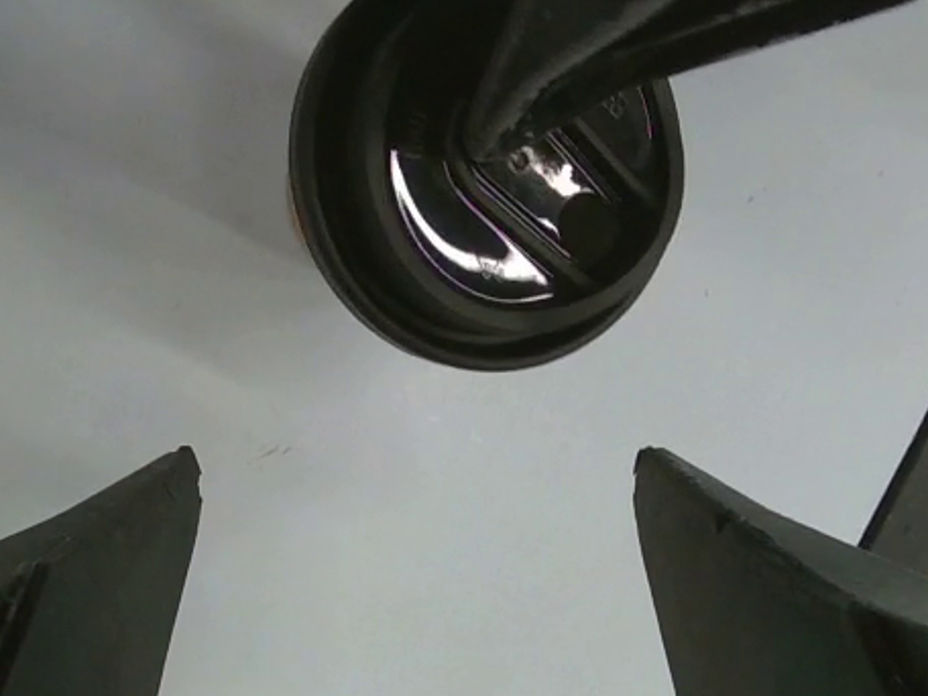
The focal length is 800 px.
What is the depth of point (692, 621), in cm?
12.0
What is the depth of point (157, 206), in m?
0.235
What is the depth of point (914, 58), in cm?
31.6
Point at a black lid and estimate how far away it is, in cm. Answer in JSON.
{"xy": [503, 261], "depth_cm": 16.0}
